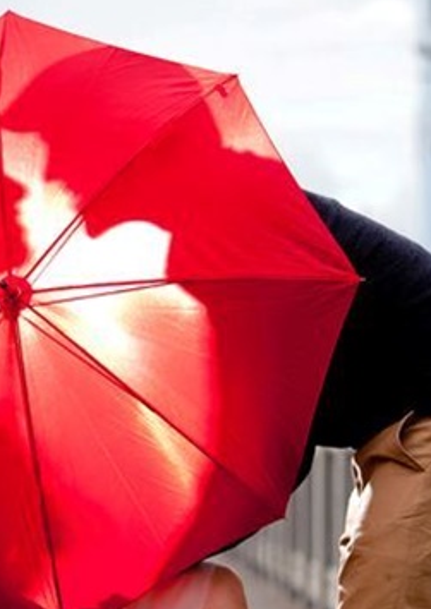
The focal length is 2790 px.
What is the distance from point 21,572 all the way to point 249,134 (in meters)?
0.93

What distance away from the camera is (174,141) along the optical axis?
5.13 m

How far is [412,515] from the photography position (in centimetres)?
550

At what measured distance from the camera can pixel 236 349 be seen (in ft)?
16.7

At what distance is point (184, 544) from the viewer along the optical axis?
503 cm

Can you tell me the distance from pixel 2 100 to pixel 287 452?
0.83 metres

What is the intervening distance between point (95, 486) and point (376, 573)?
741 millimetres

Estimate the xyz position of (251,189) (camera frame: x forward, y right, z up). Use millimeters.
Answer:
(5181, 67, 214)

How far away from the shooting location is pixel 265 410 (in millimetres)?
5095

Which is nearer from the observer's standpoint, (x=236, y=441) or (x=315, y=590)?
(x=236, y=441)

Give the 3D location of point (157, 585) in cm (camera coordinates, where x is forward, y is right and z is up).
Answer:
(515, -11, -52)

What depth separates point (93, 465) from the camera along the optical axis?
5.02 m

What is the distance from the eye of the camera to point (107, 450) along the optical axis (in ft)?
16.5

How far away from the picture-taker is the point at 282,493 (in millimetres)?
5086

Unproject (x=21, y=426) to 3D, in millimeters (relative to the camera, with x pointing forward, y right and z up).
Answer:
(5015, -348, -219)

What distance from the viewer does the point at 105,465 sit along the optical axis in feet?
16.5

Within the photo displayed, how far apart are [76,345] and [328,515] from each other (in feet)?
42.2

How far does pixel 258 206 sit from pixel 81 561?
733 millimetres

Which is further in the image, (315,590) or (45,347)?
(315,590)

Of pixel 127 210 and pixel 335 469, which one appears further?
pixel 335 469

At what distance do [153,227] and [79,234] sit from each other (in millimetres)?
143
